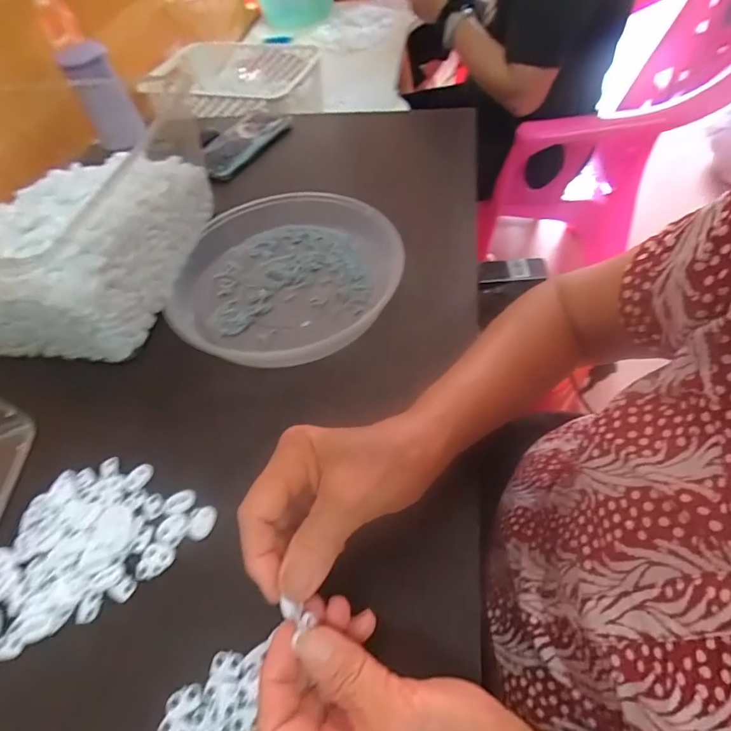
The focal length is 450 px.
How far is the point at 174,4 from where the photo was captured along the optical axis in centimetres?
137.6

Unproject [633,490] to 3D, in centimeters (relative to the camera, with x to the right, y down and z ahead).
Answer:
(14.7, 6.9, 25.0)

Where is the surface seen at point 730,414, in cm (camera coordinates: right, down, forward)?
(17.4, 2.4, 21.7)

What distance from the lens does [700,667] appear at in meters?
0.20

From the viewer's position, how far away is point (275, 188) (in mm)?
803

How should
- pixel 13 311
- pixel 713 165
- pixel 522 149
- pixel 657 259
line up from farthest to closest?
pixel 713 165
pixel 522 149
pixel 13 311
pixel 657 259

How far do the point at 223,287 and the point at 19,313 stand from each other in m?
0.18

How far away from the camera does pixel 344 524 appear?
8.98 inches

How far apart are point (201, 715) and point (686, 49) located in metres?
1.38

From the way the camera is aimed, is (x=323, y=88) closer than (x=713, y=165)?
Yes

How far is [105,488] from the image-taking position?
1.180 feet

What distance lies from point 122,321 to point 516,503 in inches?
15.30

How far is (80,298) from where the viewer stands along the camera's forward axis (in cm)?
37.6

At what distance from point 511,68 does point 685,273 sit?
778 millimetres

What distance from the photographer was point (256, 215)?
52.6 centimetres

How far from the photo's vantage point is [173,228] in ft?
1.60

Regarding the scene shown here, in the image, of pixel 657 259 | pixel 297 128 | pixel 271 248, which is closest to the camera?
pixel 657 259

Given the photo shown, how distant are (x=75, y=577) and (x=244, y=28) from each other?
5.719 feet

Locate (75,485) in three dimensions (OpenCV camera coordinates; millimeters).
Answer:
(-230, 96, 360)

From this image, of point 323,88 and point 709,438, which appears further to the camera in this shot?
point 323,88

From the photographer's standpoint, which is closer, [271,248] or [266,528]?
[266,528]

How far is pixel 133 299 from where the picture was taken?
0.43 metres

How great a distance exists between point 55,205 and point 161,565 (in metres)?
0.33
